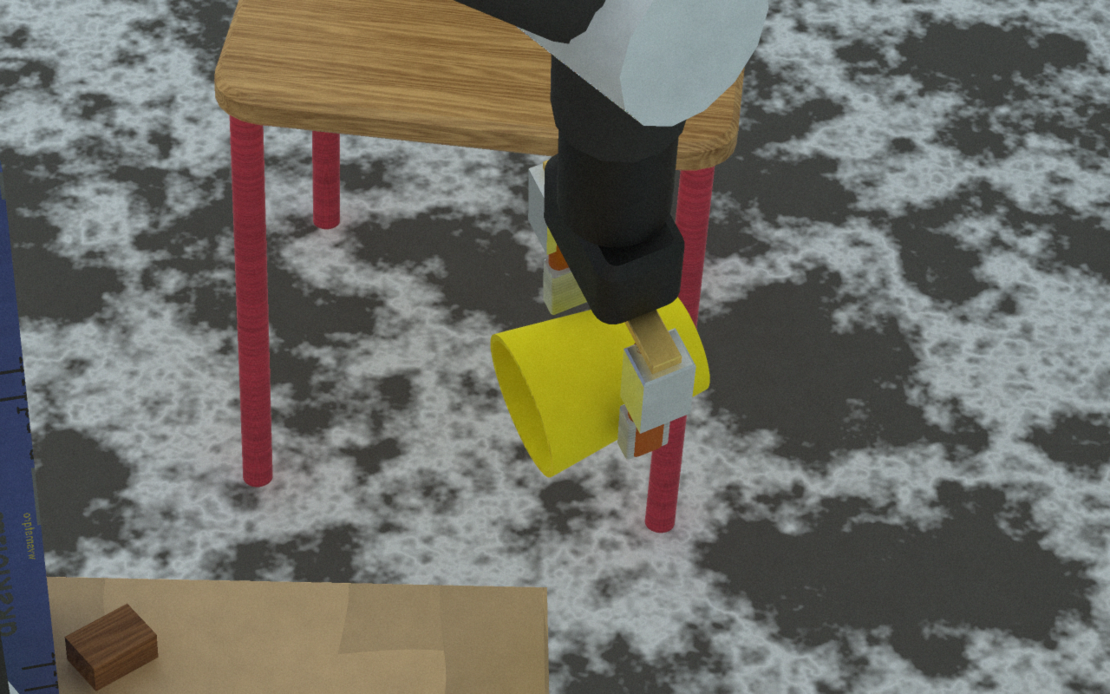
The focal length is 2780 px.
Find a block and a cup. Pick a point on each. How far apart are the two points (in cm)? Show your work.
Block: at (111, 647), depth ≈ 119.7 cm
Cup: at (575, 382), depth ≈ 116.4 cm
Gap across the image ≈ 23.0 cm
Depth gap = 119.7 - 116.4 = 3.3 cm
Total distance = √(gap across the image² + depth gap²) = √(23.0² + 3.3²) = 23.2 cm
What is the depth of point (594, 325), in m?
1.179
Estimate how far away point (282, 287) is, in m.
2.816
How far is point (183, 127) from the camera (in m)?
2.999
